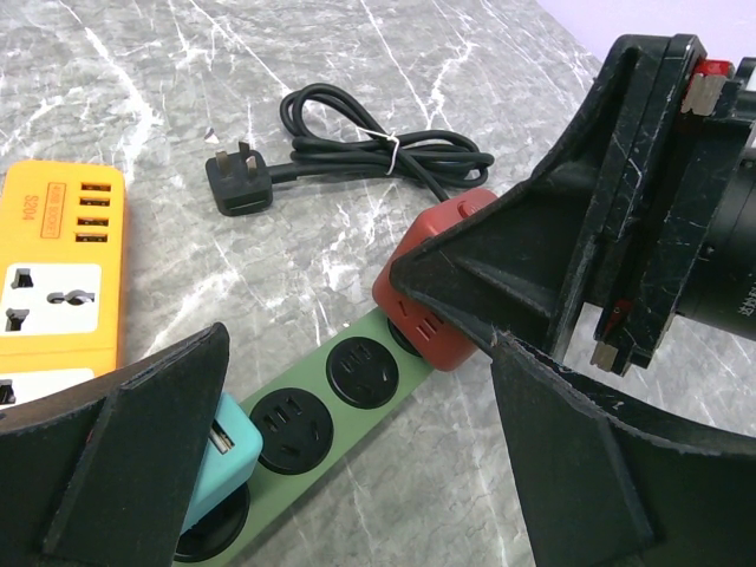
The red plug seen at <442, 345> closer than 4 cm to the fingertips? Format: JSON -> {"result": false}
